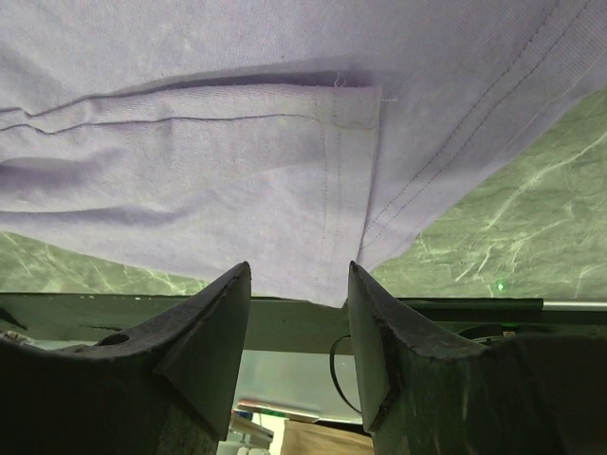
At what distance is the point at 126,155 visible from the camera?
6.00 inches

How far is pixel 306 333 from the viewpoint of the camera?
0.336m

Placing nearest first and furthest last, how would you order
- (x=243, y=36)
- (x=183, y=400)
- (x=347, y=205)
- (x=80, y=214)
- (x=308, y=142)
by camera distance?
(x=183, y=400), (x=243, y=36), (x=308, y=142), (x=347, y=205), (x=80, y=214)

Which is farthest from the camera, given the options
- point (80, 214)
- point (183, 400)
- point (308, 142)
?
point (80, 214)

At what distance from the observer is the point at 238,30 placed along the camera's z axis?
0.119 meters

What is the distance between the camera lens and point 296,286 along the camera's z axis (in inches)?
9.33

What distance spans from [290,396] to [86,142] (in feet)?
1.740

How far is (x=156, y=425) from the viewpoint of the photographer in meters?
0.065

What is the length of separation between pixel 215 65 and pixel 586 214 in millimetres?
170

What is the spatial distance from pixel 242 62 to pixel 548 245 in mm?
171

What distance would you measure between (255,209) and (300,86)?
3.15 inches

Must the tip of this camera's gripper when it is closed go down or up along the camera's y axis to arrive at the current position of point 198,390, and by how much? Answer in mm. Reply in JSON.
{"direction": "down", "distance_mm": 19}

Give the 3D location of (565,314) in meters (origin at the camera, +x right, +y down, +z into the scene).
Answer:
(0.166, 0.057, 0.240)

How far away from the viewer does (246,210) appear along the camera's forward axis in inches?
7.57

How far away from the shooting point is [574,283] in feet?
0.705

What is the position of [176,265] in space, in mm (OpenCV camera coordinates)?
(-82, 25, 227)

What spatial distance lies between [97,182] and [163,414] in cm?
12.8

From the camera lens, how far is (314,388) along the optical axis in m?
0.513

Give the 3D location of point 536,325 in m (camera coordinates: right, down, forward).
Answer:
(0.148, 0.066, 0.242)

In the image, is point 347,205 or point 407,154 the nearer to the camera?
point 407,154

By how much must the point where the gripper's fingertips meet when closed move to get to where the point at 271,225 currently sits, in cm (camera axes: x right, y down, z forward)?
(-1.5, -1.9, 4.9)

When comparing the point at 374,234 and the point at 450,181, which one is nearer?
the point at 450,181

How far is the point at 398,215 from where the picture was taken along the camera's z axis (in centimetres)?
18.2

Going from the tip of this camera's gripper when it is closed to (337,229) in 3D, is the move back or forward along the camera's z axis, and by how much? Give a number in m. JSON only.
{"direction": "forward", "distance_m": 0.044}

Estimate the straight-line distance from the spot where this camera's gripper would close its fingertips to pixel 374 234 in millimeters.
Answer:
61

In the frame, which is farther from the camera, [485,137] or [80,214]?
[80,214]
